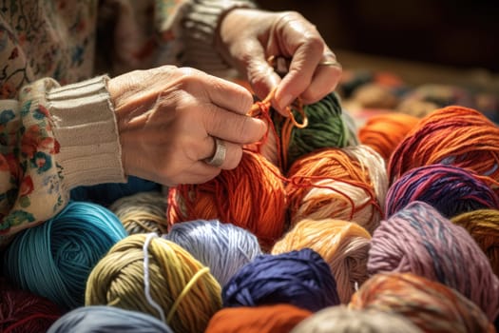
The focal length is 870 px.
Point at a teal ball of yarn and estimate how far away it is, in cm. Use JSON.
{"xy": [63, 252], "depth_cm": 67.1}
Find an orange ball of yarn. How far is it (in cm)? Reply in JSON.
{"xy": [237, 199], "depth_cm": 68.5}
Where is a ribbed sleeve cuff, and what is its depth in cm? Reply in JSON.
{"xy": [86, 133], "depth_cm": 66.2}
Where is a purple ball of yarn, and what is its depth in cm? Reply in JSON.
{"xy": [283, 282], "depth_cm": 58.2}
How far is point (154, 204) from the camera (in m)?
0.742
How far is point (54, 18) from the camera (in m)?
0.841
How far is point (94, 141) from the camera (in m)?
0.665
